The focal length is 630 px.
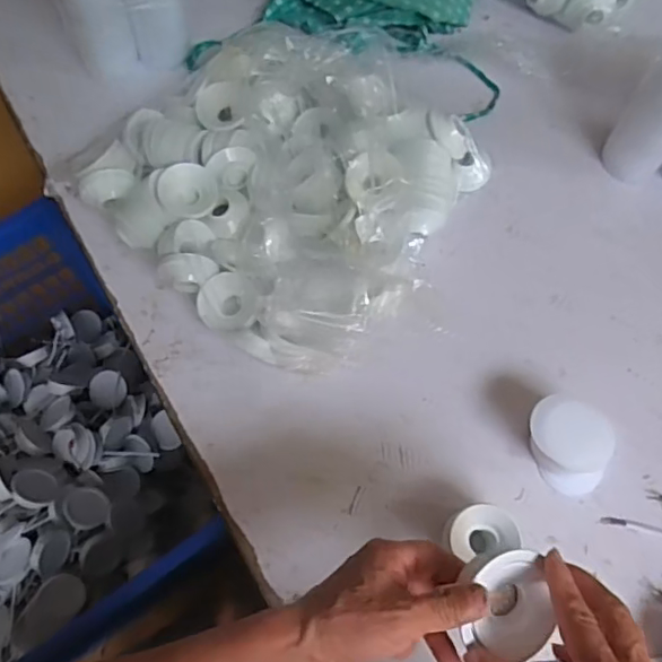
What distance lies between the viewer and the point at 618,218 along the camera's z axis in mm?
685

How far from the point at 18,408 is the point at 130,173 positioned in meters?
0.793

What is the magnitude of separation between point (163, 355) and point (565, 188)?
46.3 centimetres

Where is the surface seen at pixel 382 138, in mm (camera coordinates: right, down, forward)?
(51, -191, 628)

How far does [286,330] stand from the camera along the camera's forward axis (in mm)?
603

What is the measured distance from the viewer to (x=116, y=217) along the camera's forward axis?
2.042ft

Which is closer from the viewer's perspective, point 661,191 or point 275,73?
point 275,73

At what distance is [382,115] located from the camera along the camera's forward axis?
62.3 cm

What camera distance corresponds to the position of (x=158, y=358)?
0.615 m

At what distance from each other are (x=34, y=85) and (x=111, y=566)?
30.04 inches

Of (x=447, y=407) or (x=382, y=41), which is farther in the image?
(x=382, y=41)

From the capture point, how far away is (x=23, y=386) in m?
1.255

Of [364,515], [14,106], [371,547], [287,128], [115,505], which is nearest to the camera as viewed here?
[371,547]

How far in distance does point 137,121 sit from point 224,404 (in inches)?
12.37

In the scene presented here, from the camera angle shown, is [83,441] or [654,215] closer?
[654,215]

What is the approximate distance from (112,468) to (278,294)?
69.2cm

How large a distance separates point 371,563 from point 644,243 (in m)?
0.487

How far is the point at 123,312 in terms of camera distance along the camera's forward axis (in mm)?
631

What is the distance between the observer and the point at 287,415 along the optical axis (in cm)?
59.7

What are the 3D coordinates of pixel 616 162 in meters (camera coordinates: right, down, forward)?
(0.313, -0.186, 0.696)

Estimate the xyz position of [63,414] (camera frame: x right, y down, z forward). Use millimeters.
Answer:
(-486, 151, 1154)

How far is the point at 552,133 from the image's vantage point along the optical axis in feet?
2.359

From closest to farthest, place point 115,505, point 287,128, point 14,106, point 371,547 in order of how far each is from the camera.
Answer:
1. point 371,547
2. point 287,128
3. point 14,106
4. point 115,505
